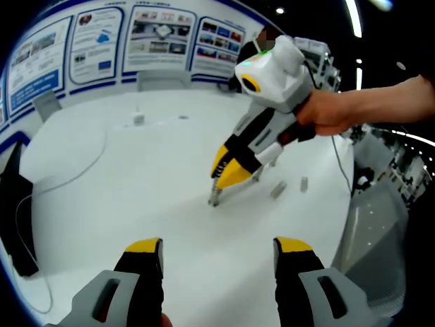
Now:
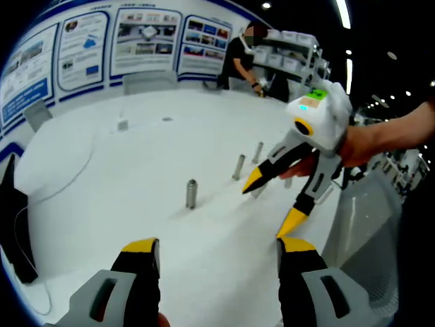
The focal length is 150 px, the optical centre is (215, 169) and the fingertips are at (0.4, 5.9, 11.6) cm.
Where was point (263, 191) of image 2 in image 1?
[281, 194]
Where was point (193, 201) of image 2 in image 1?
[216, 199]
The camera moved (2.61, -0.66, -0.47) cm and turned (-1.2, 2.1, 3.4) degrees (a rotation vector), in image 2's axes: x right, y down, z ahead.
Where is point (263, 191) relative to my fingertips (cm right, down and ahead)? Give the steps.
Match in image 1: (281, 194)
Lens distortion: too large to triangulate
Depth ≈ 30.3 cm
Right of the camera ≈ 10.0 cm
Down from the camera ≈ 4.6 cm
Offset = (right, down, depth) - fingertips = (10.0, 4.6, 30.3) - (0.4, 5.9, 11.6) = (9.6, -1.3, 18.7) cm
If I closed now, would that point be between the fingertips? no
